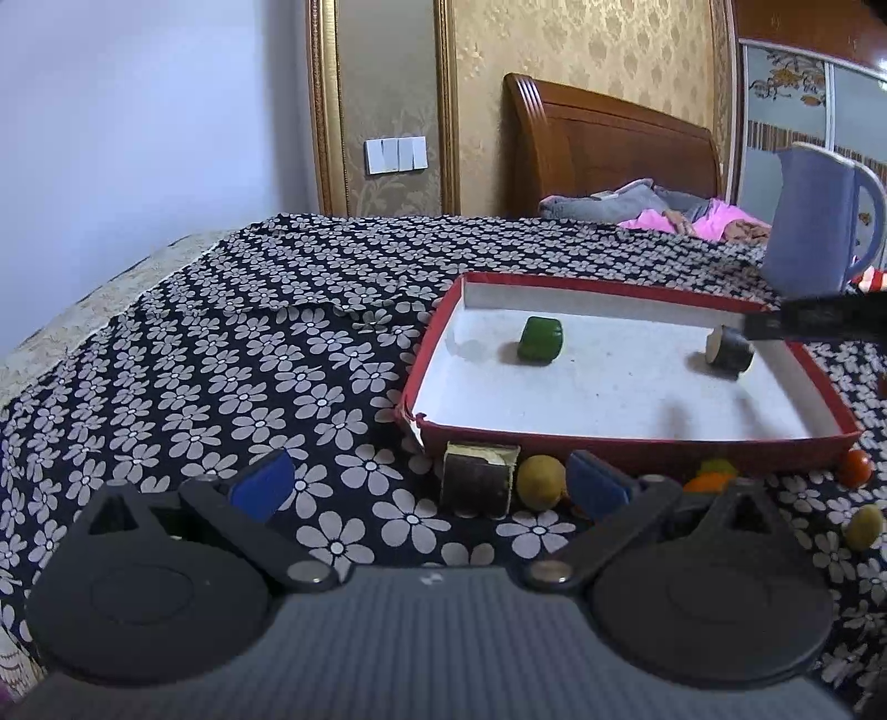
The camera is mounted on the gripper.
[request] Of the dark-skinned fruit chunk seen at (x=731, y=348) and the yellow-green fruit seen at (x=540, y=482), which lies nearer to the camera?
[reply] the yellow-green fruit
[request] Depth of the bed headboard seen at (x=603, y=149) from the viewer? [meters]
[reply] 1.299 meters
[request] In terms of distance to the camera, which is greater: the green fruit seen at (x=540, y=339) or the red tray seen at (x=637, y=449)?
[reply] the green fruit
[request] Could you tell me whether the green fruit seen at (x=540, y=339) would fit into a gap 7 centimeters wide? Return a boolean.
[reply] true
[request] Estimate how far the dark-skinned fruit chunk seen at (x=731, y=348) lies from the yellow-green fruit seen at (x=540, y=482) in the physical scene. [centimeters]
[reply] 21.1 centimeters
